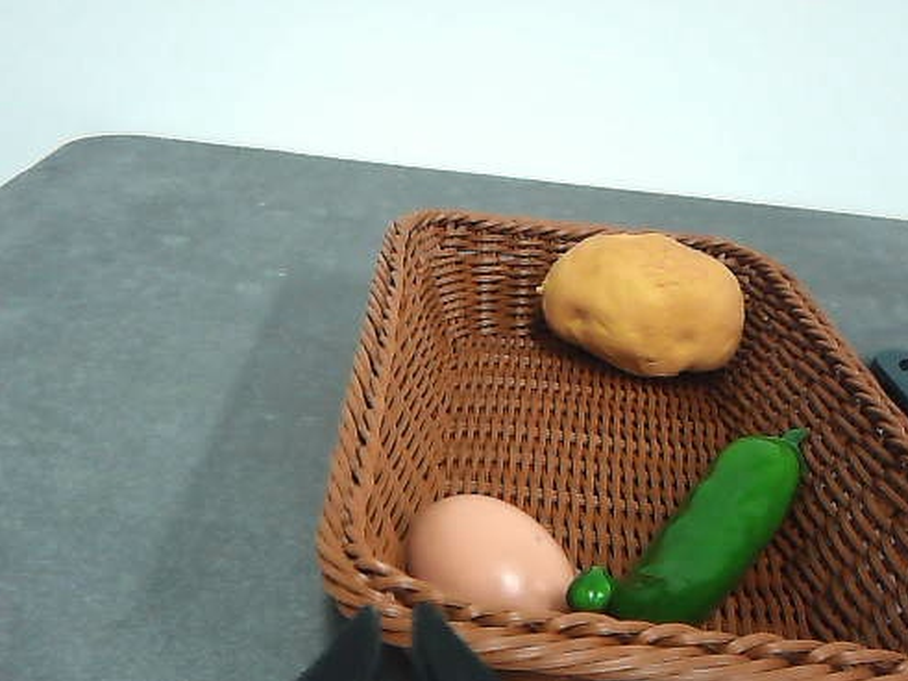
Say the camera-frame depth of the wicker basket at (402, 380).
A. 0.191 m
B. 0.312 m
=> B. 0.312 m
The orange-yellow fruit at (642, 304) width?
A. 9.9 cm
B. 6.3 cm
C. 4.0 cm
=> B. 6.3 cm
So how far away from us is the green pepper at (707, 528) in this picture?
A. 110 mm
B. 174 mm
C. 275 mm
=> C. 275 mm
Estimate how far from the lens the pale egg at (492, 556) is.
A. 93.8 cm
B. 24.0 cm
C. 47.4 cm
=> B. 24.0 cm
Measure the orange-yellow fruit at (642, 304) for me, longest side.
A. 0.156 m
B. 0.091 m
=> B. 0.091 m
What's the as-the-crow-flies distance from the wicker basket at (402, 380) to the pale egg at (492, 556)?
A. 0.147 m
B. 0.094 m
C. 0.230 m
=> B. 0.094 m
